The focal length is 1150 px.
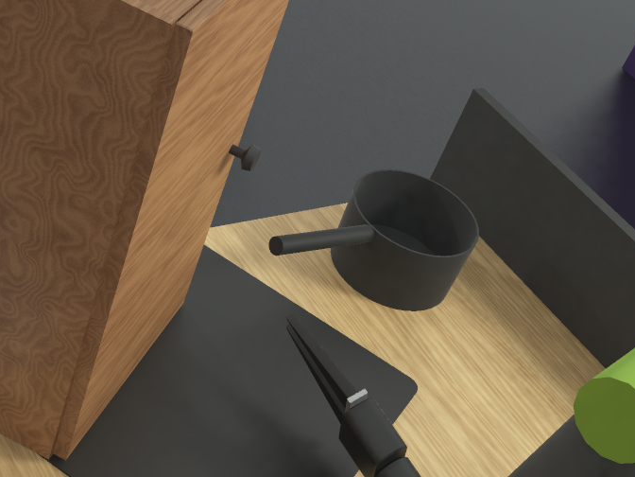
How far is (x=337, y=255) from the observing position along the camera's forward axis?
57.85 inches

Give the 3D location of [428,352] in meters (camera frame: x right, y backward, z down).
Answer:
(0.135, -1.409, 0.139)

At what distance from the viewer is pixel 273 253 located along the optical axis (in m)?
1.284

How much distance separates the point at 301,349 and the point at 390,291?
0.236 metres

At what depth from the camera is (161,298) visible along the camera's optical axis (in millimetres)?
1180

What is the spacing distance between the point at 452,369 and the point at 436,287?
0.108 m

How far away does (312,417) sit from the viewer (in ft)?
4.128

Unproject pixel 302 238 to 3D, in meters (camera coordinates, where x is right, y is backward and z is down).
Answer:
(-0.017, -1.302, -0.001)

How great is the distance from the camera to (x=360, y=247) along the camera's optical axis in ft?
4.676

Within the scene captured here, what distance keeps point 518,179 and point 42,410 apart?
76.2 cm

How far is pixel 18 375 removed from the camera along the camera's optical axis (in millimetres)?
1054

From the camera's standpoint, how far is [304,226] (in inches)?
59.88

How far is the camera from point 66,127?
88.9cm

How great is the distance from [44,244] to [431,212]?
700 millimetres

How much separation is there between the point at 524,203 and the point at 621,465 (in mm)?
638

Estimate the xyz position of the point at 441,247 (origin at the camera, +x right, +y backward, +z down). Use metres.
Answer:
(0.166, -1.549, 0.012)

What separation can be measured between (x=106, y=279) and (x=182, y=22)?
0.826ft

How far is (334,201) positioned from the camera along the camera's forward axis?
2.720 metres
